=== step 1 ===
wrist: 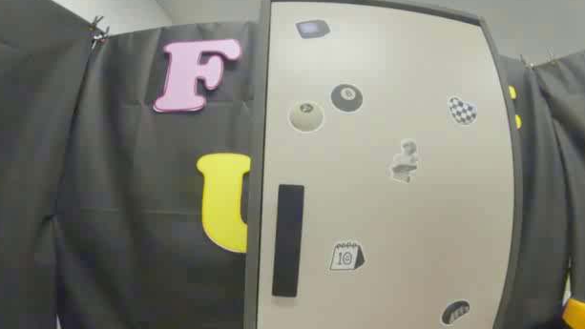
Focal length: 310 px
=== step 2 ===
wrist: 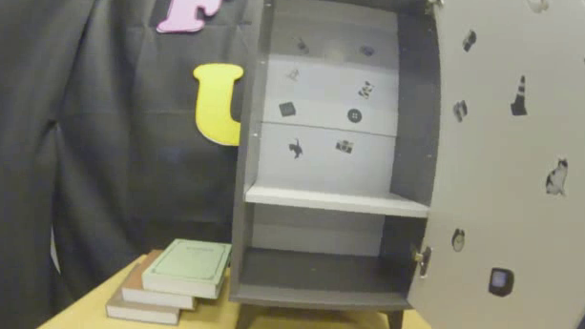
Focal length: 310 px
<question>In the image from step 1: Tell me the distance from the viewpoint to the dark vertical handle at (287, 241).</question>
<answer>14.1 inches</answer>
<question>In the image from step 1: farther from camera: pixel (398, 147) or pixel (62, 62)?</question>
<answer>pixel (62, 62)</answer>
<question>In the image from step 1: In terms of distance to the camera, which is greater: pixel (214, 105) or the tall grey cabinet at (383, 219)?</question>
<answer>pixel (214, 105)</answer>
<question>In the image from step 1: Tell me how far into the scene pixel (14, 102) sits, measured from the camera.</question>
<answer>25.5 inches</answer>
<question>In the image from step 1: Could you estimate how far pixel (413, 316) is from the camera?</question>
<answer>13.4 inches</answer>
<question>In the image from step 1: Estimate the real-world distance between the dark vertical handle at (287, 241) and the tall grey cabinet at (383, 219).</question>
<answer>4.9 inches</answer>
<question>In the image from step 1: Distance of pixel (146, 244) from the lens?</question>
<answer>31.7 inches</answer>
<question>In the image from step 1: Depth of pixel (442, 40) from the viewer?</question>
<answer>16.3 inches</answer>
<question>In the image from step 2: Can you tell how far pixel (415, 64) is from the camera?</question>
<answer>27.5 inches</answer>
